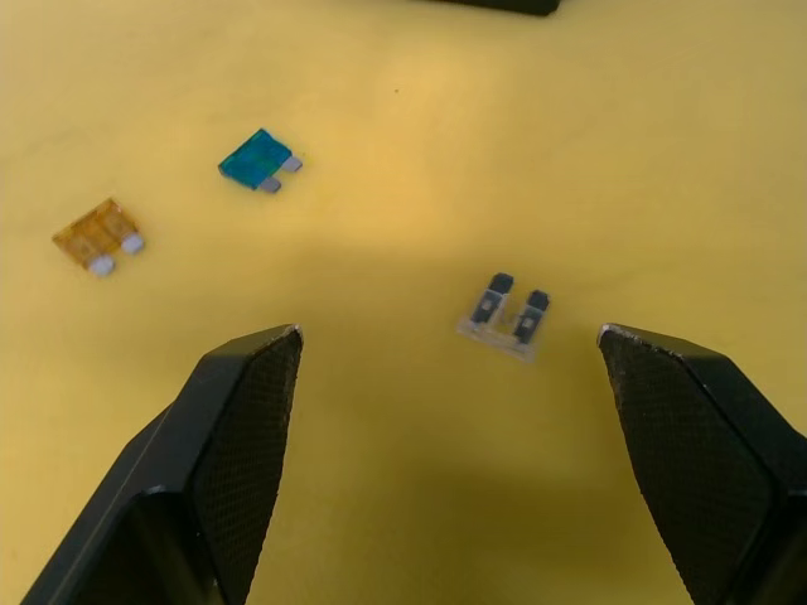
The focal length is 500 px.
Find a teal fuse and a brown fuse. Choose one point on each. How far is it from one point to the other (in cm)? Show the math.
Teal fuse: at (259, 161), depth ≈ 14.5 cm
Brown fuse: at (98, 235), depth ≈ 13.6 cm
Gap across the image ≈ 4.8 cm
Depth gap = 14.5 - 13.6 = 0.9 cm
Distance = √(gap across the image² + depth gap²) = √(4.8² + 0.9²) = 4.9 cm
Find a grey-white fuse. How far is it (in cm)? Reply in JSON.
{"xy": [508, 316], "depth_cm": 11.5}
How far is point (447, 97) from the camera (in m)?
0.156
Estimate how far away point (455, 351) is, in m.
0.111
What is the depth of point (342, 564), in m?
0.084
